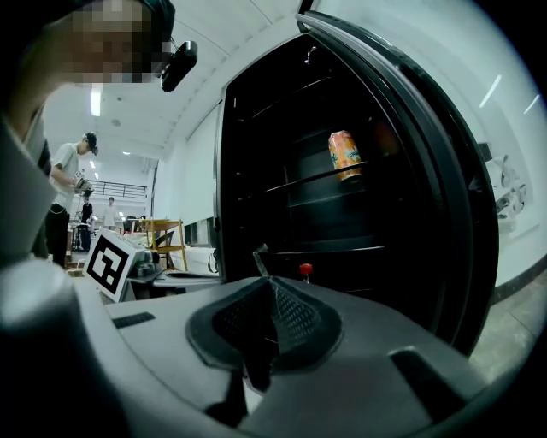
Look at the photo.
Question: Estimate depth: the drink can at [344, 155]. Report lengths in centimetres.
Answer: 24.2 centimetres

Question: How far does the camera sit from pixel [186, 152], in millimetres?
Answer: 2121 millimetres

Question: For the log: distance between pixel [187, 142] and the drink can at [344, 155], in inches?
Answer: 122.5 inches

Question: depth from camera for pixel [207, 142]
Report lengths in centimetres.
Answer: 156.9 centimetres

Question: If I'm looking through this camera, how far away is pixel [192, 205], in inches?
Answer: 67.2 inches

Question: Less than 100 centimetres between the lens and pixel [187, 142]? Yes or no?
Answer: no

